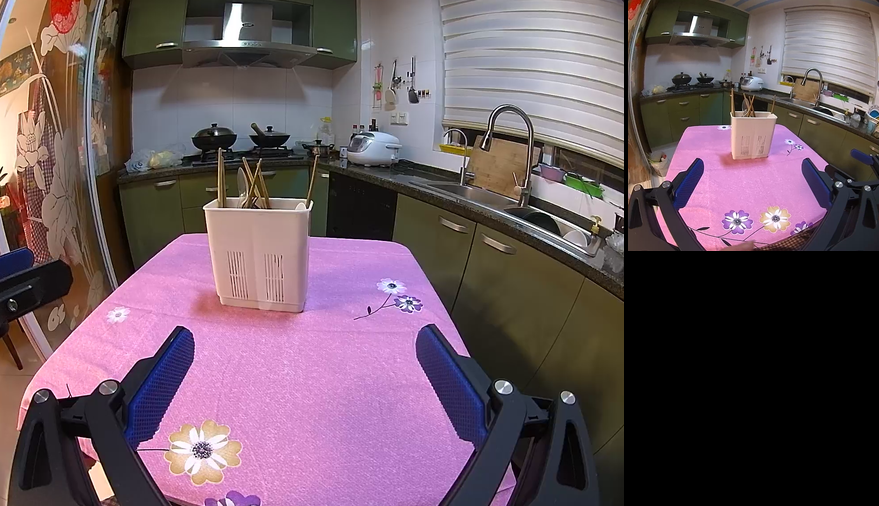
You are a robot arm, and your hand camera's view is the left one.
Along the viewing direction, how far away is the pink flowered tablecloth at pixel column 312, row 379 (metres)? Around 0.289 metres
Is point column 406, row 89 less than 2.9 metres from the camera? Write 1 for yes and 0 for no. 1
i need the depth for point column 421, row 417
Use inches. Around 9.2 inches
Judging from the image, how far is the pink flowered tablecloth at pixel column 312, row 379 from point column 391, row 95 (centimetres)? Around 199.0 centimetres
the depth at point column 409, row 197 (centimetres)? Around 103.4 centimetres
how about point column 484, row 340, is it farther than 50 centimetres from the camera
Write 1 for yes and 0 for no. 1
